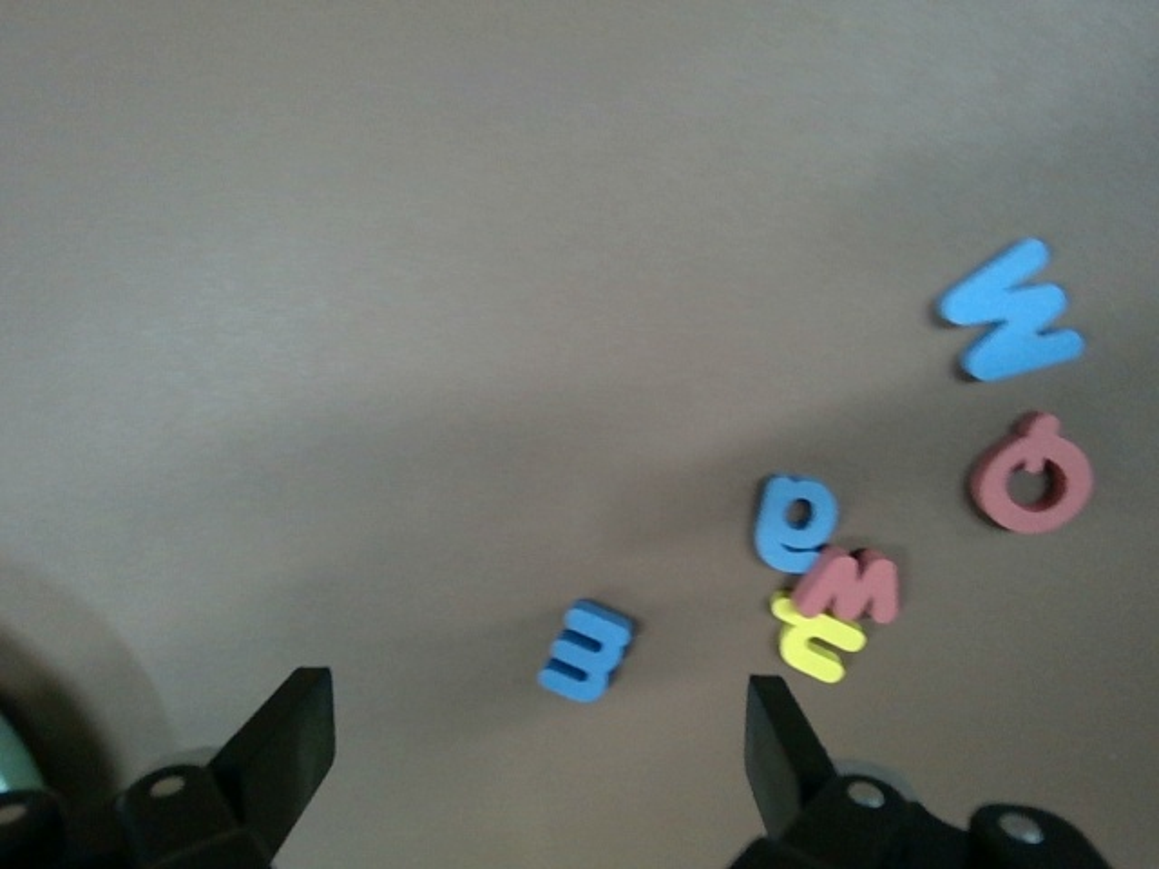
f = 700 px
Q1. For my lab report, what is the width of the red letter, in centimeters?
A1. 3.3 centimetres

Q2. how far away is the red letter from the camera in this shot
In centimeters, please.
A2. 23.2 centimetres

